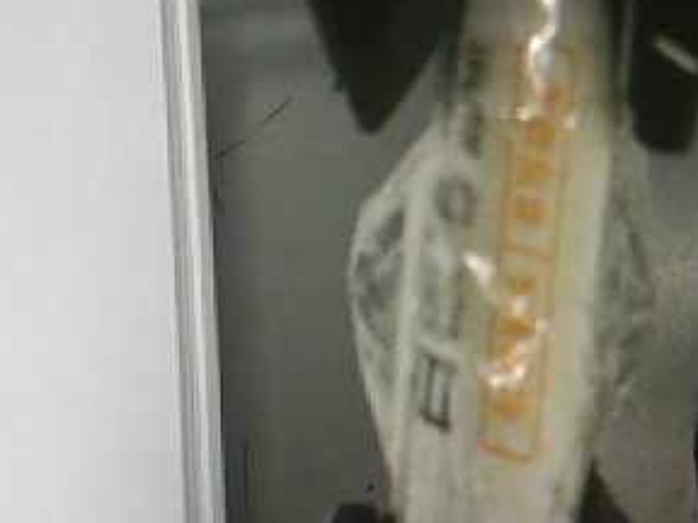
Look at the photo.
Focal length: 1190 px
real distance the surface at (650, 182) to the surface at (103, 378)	78.3 centimeters
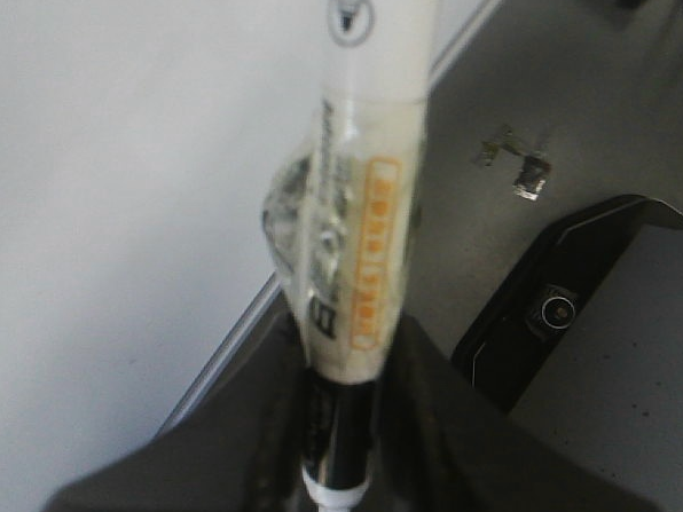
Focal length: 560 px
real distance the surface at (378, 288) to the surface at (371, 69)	3.5 centimeters
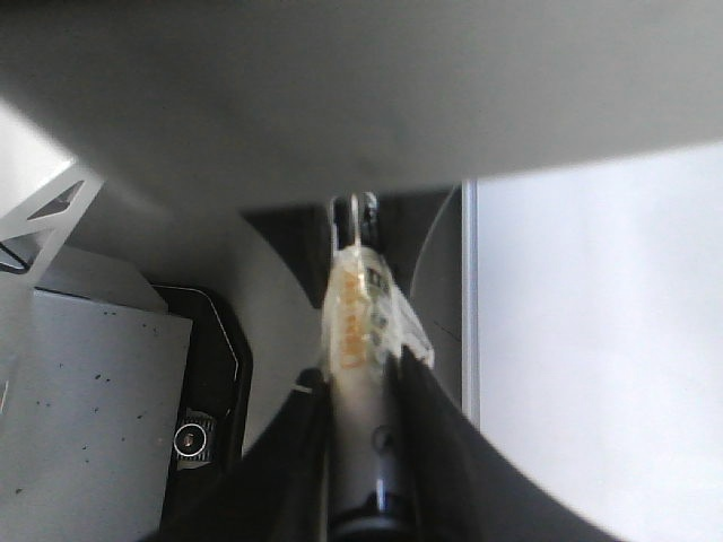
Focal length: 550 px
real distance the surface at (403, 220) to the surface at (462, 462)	7.3 centimeters
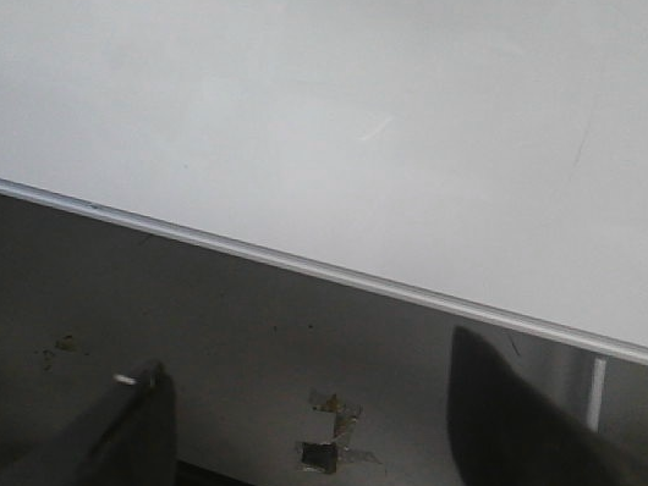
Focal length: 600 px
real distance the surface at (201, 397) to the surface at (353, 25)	89.1 centimeters
